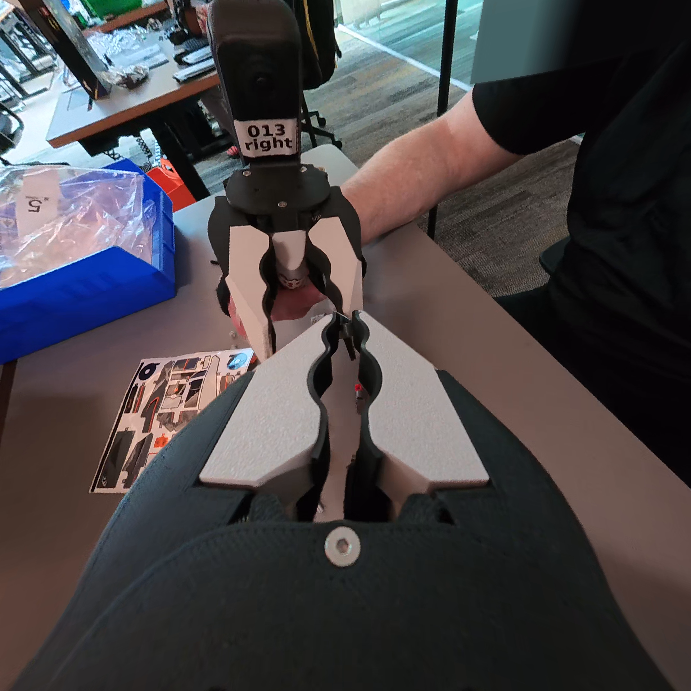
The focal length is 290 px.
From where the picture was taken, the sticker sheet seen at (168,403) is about three hundred nineteen millimetres away.
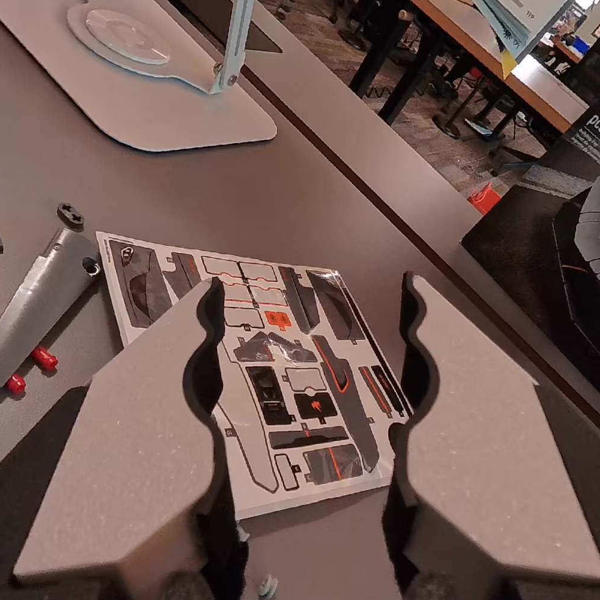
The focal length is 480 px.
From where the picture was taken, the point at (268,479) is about one hundred ninety-seven millimetres away.
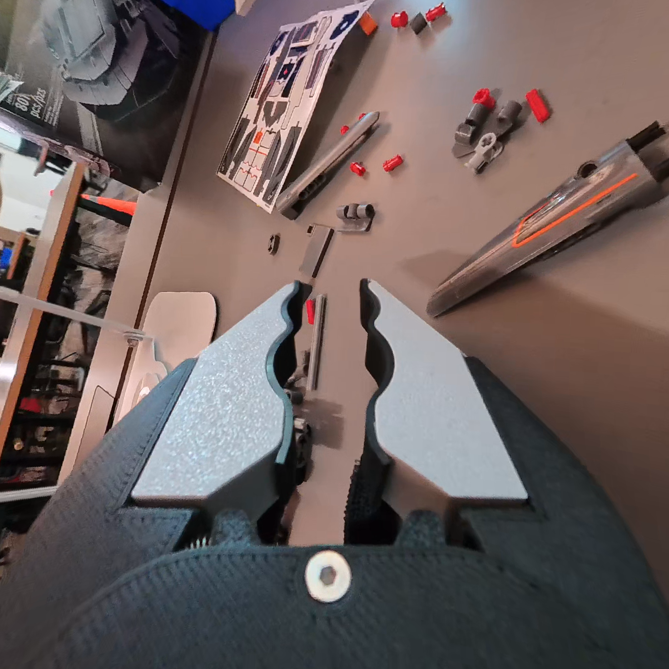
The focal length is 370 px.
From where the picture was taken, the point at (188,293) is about three hundred forty-nine millimetres away.
